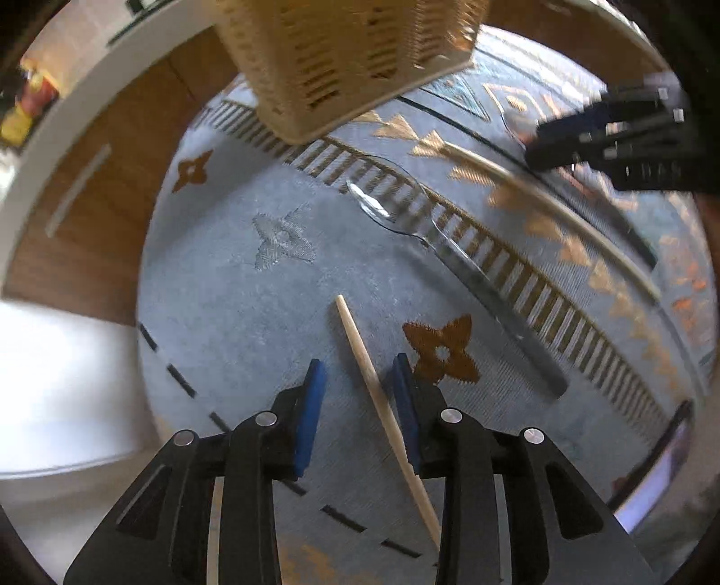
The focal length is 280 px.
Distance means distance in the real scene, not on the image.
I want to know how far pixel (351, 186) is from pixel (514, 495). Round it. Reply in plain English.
It's about 0.16 m.

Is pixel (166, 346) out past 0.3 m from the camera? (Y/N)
N.

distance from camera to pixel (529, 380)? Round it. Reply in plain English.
Maybe 0.12 m.

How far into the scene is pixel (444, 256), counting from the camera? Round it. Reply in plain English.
0.13 m from the camera.

